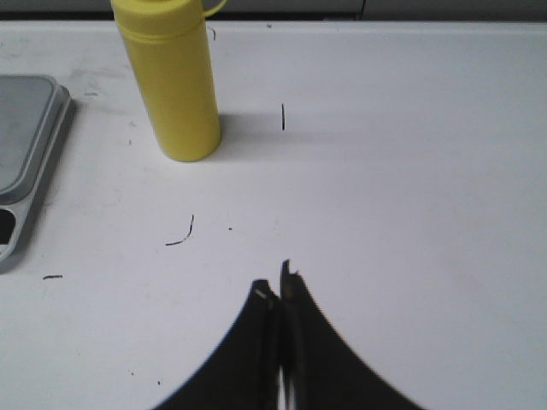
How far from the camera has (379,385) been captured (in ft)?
0.217

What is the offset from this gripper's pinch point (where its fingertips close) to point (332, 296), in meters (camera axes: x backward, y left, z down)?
(-0.219, -0.047, 0.049)

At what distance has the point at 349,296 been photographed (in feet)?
1.102

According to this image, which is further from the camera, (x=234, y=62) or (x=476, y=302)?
(x=234, y=62)

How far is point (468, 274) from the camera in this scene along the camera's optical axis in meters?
0.348

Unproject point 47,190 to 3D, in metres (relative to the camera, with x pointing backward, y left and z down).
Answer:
(-0.388, 0.204, -0.004)

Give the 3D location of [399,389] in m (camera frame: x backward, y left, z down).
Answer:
(-0.299, -0.091, 0.137)

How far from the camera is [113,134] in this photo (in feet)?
1.401

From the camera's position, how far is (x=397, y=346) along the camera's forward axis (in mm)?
315

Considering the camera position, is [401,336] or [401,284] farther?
[401,284]

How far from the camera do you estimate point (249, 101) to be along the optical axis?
45.6 cm

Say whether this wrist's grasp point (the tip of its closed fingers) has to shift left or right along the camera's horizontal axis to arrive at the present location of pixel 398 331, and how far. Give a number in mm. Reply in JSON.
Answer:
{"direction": "right", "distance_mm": 94}

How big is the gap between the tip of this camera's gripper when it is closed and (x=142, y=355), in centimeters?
23.3

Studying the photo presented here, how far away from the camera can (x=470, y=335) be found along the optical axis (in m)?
0.320

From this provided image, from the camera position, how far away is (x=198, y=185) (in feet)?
1.294

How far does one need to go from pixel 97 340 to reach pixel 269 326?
27.5cm

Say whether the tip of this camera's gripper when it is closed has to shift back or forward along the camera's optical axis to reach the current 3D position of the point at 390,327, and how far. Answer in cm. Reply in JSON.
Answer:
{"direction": "forward", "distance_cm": 20.6}

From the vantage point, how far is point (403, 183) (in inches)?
15.71

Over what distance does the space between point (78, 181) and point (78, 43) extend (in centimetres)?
20.3

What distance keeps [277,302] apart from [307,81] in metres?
0.410

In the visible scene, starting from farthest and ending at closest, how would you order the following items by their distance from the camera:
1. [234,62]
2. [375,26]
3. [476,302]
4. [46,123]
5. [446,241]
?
1. [375,26]
2. [234,62]
3. [46,123]
4. [446,241]
5. [476,302]

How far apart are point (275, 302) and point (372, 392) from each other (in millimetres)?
36

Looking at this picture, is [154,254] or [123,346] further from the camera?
[154,254]

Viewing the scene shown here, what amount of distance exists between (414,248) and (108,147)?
303 mm

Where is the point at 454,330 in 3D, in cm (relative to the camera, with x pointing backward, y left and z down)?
(-32.2, -13.9, 10.3)

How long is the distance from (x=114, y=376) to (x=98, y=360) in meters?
0.017

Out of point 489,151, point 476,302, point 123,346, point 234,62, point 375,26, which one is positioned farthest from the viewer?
point 375,26
